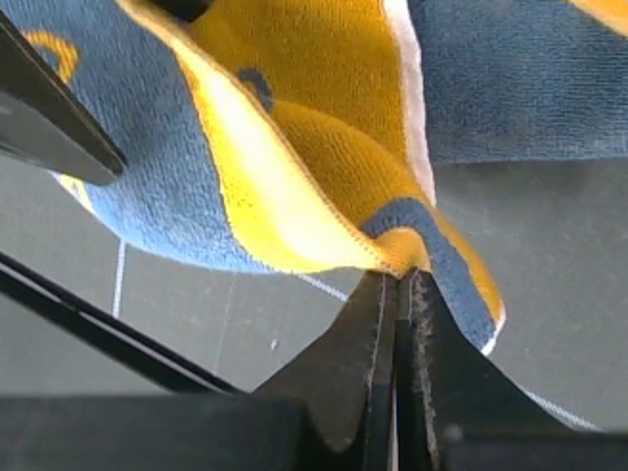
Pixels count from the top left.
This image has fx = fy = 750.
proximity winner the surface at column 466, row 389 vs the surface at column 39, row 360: surface at column 466, row 389
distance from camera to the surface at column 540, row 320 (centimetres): 24.0
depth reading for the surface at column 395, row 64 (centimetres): 20.7
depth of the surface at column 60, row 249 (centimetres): 34.6
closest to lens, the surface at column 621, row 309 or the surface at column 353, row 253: surface at column 353, row 253
